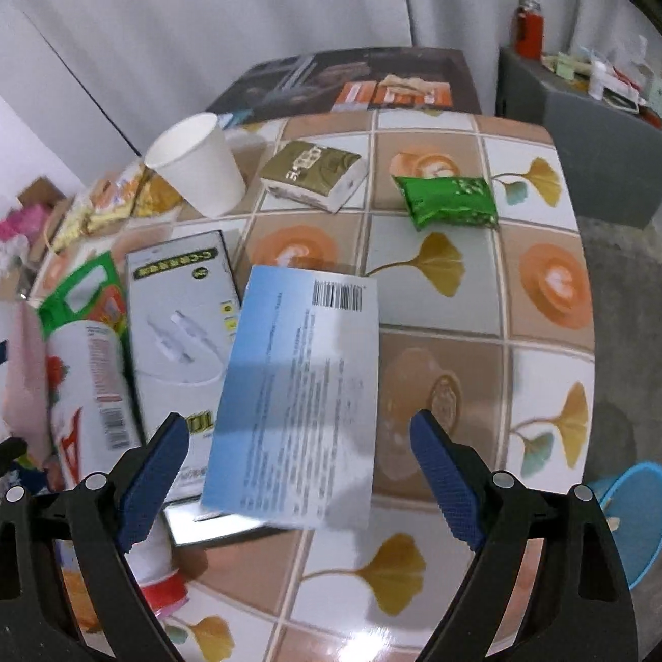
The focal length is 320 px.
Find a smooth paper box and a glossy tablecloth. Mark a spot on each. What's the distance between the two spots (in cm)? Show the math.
Smooth paper box: pixel (297, 397), depth ≈ 13.8 cm
Glossy tablecloth: pixel (542, 284), depth ≈ 16.7 cm
Gap in the image plane ≈ 17.8 cm
Depth gap = 16.7 − 13.8 = 2.9 cm
Straight-line distance = √(gap in the image plane² + depth gap²) = √(17.8² + 2.9²) = 18.0 cm
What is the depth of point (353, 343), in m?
0.150
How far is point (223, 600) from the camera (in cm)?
14.9
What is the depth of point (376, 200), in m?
0.231
